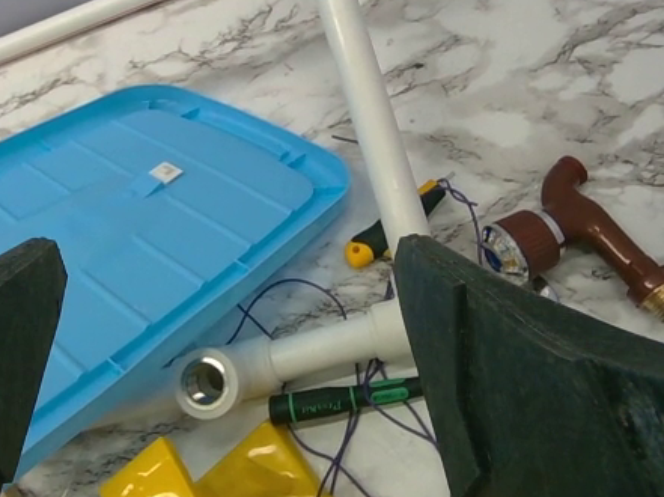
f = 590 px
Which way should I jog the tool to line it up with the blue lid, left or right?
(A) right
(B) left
B
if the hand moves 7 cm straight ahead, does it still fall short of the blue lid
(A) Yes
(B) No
A
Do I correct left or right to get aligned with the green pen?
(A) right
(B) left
A
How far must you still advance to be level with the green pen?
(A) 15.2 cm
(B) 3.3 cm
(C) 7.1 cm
B
